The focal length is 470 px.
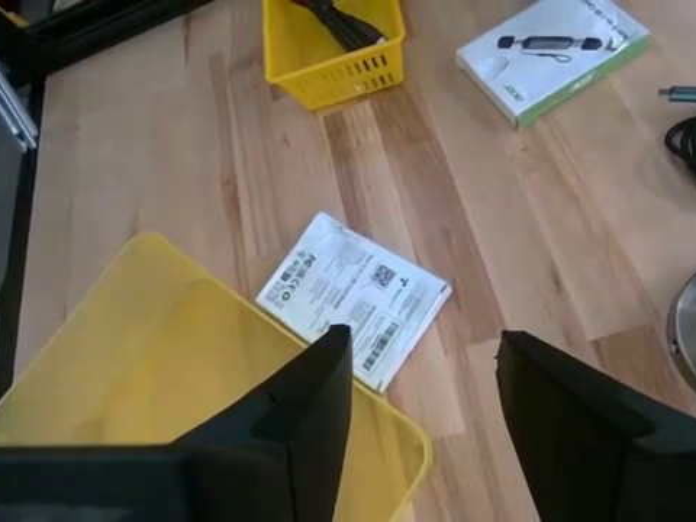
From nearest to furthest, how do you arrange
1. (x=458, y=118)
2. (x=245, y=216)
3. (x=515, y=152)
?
(x=515, y=152) < (x=458, y=118) < (x=245, y=216)

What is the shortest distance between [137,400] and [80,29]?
0.464 metres

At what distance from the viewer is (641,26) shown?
0.330m

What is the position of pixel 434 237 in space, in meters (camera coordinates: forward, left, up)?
(0.341, -0.064, 0.017)

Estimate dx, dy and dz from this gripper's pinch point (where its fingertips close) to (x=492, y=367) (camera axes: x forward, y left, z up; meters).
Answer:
(0.186, -0.073, -0.049)

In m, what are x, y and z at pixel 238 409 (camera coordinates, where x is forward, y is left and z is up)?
(0.068, 0.015, -0.021)

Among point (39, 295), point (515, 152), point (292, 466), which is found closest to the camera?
point (292, 466)

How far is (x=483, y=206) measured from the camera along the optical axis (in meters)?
0.337

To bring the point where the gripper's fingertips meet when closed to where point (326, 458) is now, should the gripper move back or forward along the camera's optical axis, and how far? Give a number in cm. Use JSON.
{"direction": "back", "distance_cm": 2.8}

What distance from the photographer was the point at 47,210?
0.497 m

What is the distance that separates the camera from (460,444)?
28.3 centimetres

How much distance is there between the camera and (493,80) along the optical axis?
354 mm

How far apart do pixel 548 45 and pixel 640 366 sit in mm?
245

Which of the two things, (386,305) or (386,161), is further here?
(386,161)

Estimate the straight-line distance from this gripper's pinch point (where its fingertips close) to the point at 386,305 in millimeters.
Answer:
211

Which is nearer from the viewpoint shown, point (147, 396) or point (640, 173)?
point (640, 173)

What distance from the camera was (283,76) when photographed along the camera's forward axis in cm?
37.3

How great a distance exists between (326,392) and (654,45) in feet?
1.306

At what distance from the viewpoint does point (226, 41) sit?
50.7 centimetres

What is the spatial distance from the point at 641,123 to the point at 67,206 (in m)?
0.518

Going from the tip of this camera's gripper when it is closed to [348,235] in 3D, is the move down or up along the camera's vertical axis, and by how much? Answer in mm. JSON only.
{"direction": "up", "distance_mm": 38}

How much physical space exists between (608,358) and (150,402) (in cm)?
32.7

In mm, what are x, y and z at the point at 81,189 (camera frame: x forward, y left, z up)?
(492, 265, 72)

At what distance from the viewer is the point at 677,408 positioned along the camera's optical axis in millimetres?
251

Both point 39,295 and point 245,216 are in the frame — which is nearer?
point 245,216

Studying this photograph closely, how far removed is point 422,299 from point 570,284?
0.097 meters

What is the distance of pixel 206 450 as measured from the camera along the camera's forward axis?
0.039 m
